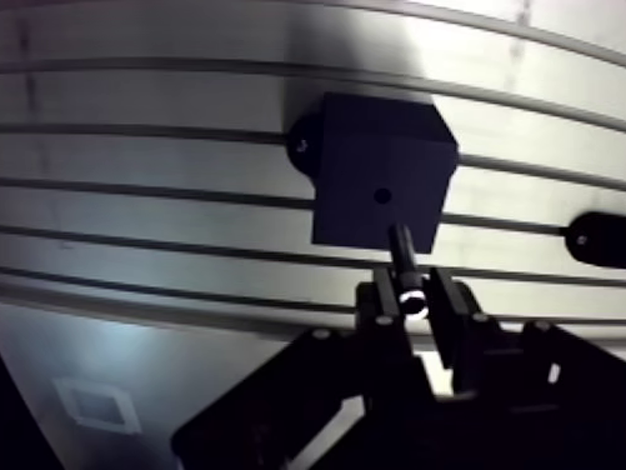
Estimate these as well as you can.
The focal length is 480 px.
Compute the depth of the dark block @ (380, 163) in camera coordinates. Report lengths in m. It's 0.257 metres away.
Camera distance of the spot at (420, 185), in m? The spot at (420, 185) sits about 0.263 metres away.
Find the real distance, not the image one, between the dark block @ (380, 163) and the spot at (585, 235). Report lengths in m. Just about 0.210 metres.
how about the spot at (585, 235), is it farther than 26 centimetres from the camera Yep.
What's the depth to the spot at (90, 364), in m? Maybe 0.450 metres.
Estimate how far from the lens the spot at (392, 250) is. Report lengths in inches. It's roughly 7.6 inches from the lens.
